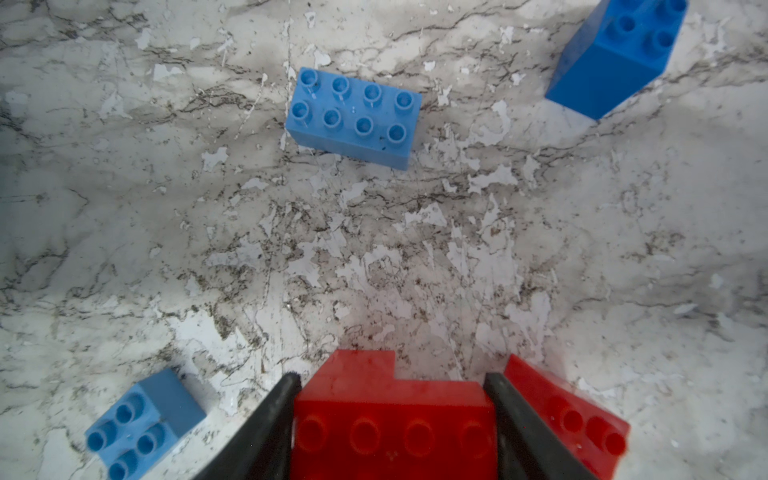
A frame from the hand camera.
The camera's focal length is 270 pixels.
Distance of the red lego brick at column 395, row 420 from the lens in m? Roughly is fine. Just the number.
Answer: 0.08
